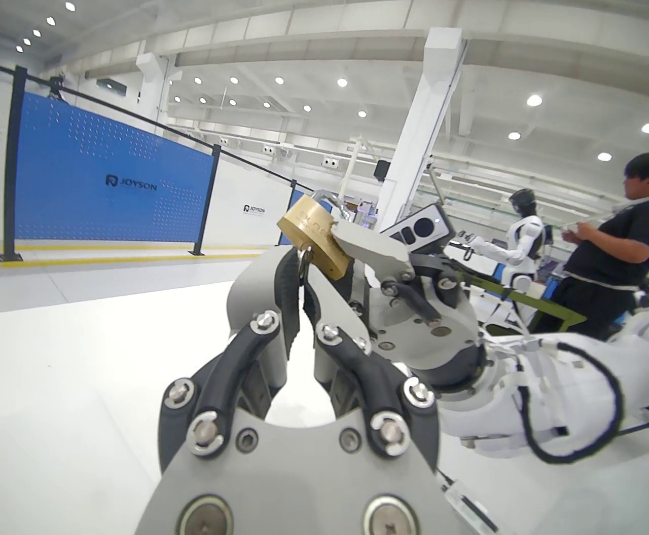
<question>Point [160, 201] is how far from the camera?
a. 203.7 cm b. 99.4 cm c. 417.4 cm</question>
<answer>a</answer>
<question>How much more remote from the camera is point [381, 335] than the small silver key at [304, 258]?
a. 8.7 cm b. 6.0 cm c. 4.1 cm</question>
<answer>c</answer>
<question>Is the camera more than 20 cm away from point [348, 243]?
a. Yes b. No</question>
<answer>b</answer>
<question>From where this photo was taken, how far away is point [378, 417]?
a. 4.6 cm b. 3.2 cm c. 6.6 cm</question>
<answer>c</answer>
